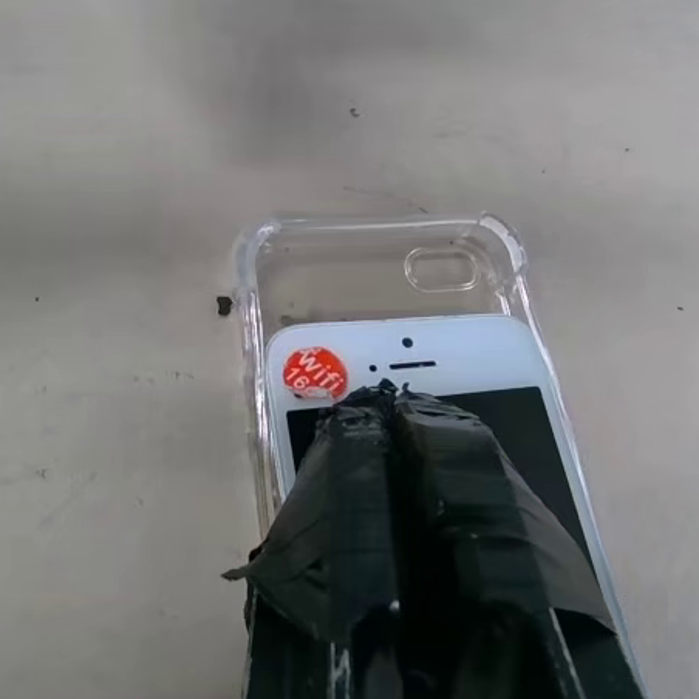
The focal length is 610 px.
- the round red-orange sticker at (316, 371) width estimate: 1.2 cm
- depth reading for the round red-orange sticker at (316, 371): 11.1 cm
